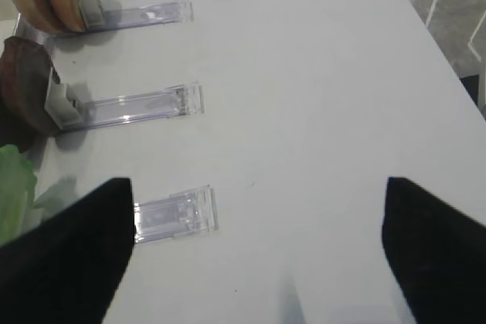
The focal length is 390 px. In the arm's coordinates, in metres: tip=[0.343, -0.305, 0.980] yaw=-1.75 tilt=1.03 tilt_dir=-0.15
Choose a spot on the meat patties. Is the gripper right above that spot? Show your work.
Meat patties: pixel (22, 85)
Where the gripper would land: below the image
Gap right in the image ~ -0.201 m
Gap up in the image ~ 0.170 m
Image right, in the arm's axes = (cos(yaw), sin(yaw)) = (cos(-1.75), sin(-1.75)) = (-0.178, -0.984)
Image up, in the arm's axes = (-sin(yaw), cos(yaw)) = (0.984, -0.178)
Move = gap right * image right + gap up * image up = -0.201 * (-0.178, -0.984) + 0.170 * (0.984, -0.178) = (0.203, 0.168) m
Goal = tip + move = (0.343, -0.305) + (0.203, 0.168) = (0.546, -0.137) m
Distance to move = sqrt(0.203**2 + 0.168**2) = 0.264 m
Lined up (within 0.02 m)? 0.264 >= 0.02, so no
